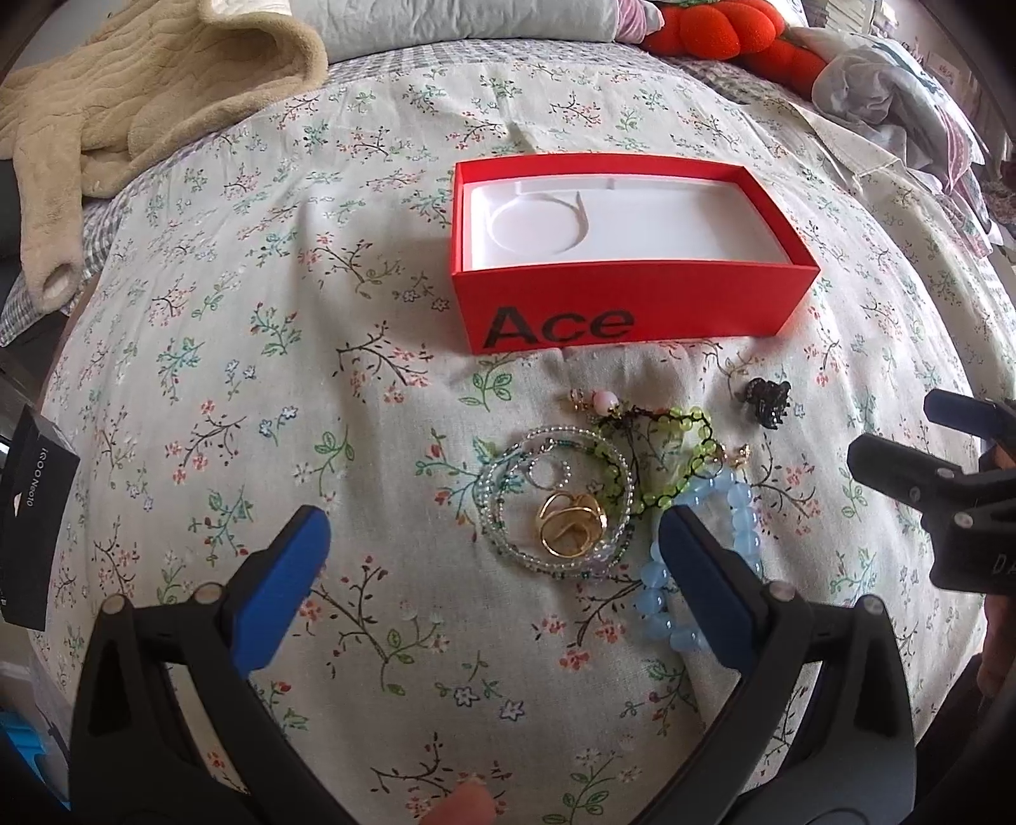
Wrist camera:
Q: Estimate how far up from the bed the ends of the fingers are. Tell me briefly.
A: The drop is 0.029 m.
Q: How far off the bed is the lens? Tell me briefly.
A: It's 0.161 m up.
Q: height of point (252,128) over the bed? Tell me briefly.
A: It's 0.036 m up.
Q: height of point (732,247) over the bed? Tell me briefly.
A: It's 0.047 m up.
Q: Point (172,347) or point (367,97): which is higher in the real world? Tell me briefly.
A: It's point (367,97).
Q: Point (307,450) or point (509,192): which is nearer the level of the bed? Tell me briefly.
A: It's point (307,450).
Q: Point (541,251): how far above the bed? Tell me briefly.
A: Its height is 0.034 m.
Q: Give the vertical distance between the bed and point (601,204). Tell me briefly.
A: Its height is 0.039 m.
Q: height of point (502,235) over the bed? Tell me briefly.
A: Its height is 0.033 m.
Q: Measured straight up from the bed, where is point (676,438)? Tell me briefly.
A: It's 0.015 m up.
